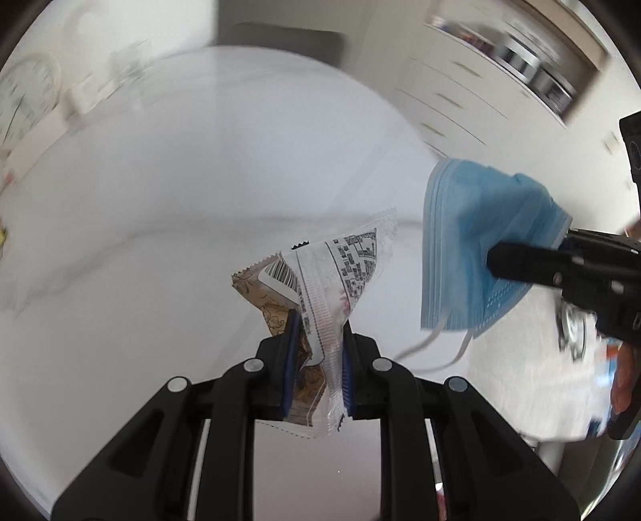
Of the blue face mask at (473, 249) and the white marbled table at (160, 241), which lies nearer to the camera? blue face mask
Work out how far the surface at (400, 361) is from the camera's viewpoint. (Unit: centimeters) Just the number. 23.4
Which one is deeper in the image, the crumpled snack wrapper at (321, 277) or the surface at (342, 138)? surface at (342, 138)
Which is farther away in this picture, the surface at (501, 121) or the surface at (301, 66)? surface at (501, 121)
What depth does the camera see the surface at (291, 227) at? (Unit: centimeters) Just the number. 27.9
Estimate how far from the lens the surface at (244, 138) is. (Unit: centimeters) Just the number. 33.3
